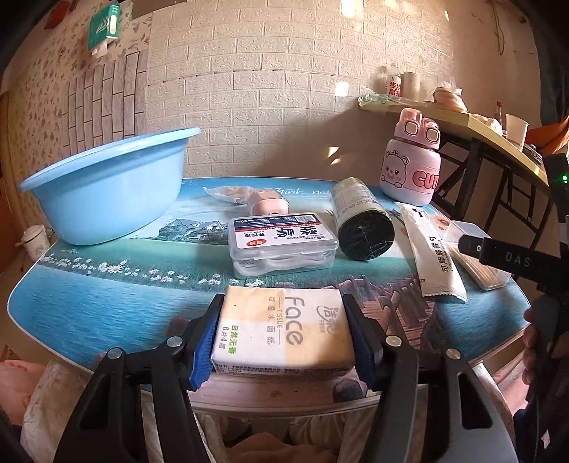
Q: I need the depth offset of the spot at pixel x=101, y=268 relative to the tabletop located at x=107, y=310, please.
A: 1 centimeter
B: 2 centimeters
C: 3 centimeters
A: C
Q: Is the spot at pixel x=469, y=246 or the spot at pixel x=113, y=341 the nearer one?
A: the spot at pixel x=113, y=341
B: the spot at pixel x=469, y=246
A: A
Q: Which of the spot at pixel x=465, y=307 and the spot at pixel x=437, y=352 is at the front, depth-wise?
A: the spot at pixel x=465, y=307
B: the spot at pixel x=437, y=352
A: B
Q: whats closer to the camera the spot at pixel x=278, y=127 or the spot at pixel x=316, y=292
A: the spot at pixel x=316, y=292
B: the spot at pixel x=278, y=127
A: A
